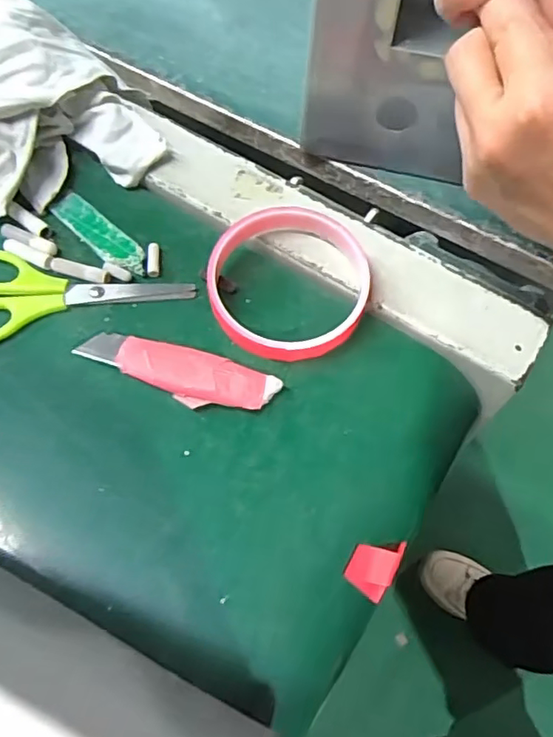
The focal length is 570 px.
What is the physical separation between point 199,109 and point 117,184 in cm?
10.6

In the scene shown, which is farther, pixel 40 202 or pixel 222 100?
pixel 222 100

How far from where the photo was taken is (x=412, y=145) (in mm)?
350

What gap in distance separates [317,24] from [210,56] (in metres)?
0.152

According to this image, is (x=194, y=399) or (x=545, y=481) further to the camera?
(x=545, y=481)

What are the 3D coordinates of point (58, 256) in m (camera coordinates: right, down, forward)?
(-0.123, -0.063, 0.323)

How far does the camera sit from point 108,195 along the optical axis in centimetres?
34.5

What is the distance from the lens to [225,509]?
0.258 metres

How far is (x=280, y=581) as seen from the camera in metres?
0.245

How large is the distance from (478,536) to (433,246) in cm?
79.2

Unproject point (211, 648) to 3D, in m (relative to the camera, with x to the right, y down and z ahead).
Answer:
(-0.026, 0.113, 0.232)

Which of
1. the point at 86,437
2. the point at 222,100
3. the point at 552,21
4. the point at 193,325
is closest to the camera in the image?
the point at 552,21

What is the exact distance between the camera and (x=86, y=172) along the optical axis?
1.163ft

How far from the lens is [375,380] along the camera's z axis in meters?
0.290

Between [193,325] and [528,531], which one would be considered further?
[528,531]

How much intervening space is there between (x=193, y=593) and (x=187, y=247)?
187 mm

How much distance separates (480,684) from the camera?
0.906 metres

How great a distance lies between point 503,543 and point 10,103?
96.2cm

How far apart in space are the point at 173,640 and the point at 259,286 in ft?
0.593

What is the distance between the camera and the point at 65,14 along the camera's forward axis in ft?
1.457

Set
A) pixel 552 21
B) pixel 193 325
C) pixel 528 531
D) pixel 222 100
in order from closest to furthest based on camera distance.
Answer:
pixel 552 21 → pixel 193 325 → pixel 222 100 → pixel 528 531

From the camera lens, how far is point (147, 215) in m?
0.338

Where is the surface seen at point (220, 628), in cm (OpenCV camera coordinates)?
(-2.3, 10.6, 23.5)
